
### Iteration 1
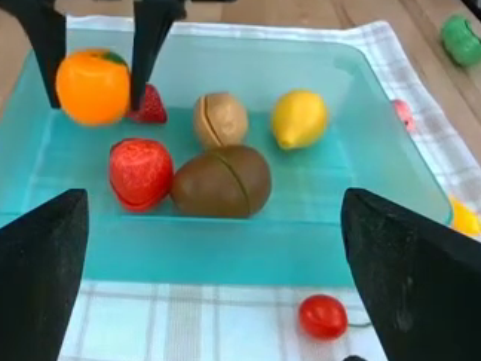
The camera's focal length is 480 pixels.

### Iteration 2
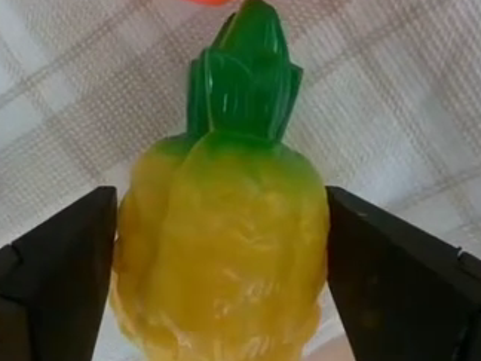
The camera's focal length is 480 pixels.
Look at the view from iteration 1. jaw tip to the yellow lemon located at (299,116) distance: 10.4 inches
